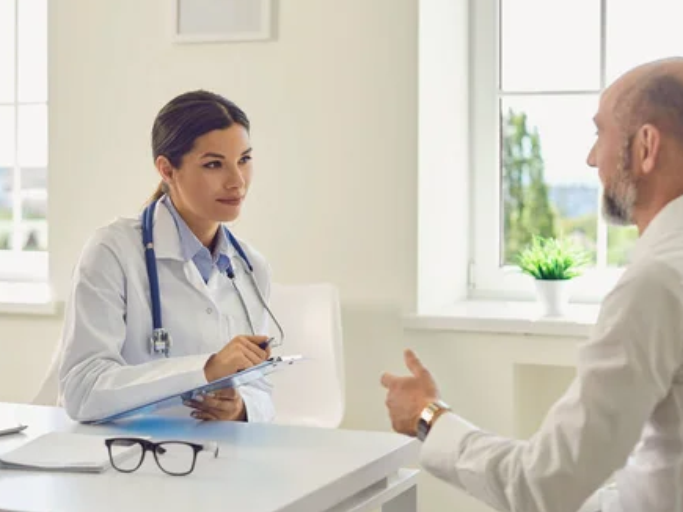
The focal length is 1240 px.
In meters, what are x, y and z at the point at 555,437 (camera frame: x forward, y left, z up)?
(1.62, -0.28, -0.24)

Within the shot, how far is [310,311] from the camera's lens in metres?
3.33

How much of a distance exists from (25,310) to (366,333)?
1.08 m

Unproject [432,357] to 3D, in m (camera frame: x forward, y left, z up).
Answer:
(3.48, -0.25, -0.28)

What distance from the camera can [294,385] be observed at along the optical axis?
3.28 meters

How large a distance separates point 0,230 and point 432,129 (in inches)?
65.6

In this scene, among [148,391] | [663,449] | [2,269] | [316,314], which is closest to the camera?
[663,449]

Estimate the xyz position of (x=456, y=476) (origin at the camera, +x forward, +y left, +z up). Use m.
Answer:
(1.78, -0.16, -0.32)

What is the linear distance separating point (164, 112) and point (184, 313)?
0.45 m

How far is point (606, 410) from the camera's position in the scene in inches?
61.8

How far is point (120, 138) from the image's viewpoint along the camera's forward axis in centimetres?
376

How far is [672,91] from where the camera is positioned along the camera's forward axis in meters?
1.70

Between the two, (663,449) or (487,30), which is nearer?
(663,449)

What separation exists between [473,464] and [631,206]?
1.42ft

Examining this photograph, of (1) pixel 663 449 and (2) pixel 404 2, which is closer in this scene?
(1) pixel 663 449

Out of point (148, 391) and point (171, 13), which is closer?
point (148, 391)

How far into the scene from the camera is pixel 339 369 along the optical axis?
3.28m

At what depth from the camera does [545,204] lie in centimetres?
377

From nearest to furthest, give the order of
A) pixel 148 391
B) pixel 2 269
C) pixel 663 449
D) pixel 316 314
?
pixel 663 449 → pixel 148 391 → pixel 316 314 → pixel 2 269

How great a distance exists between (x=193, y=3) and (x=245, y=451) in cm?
201

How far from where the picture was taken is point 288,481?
1.77m

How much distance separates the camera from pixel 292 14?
3565 millimetres

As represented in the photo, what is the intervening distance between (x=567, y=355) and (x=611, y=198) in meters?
1.59
